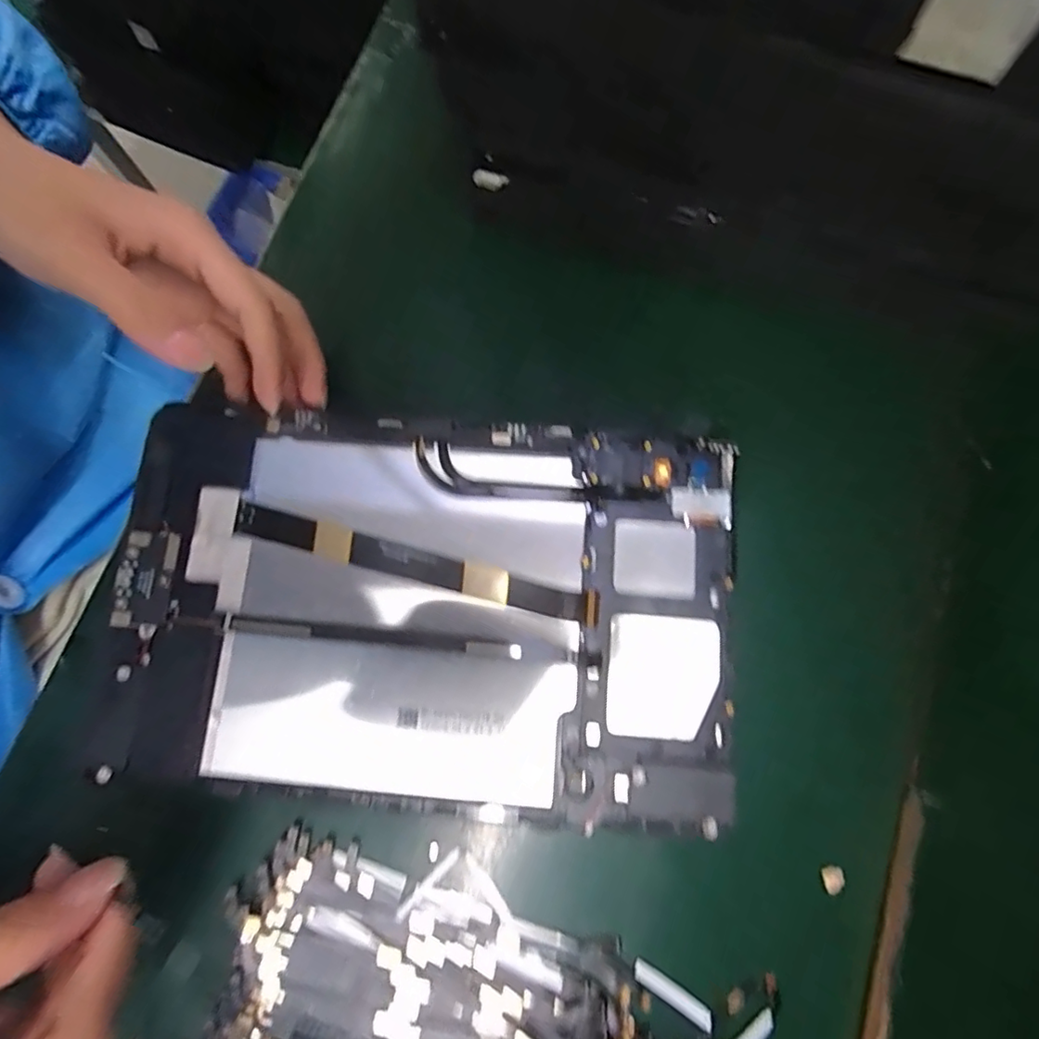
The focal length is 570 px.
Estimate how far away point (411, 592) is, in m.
0.215
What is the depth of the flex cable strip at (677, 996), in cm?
21.5
